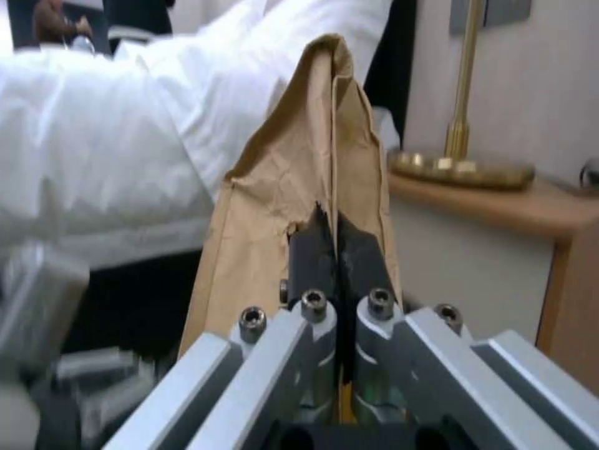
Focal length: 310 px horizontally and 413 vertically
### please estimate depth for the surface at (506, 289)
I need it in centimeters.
35.0 cm

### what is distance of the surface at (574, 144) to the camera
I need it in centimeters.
61.0 cm

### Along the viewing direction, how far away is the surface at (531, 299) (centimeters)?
33.1 cm

